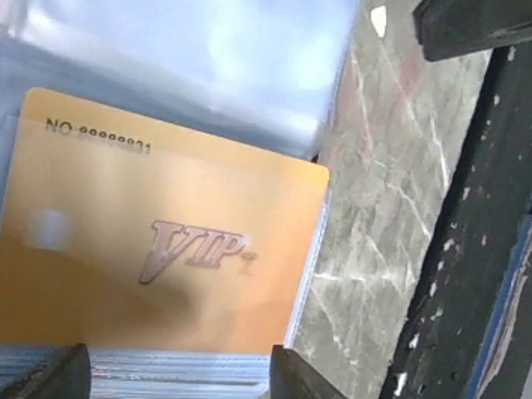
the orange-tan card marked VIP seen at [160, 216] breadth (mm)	54
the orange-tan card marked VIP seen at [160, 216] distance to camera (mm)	152
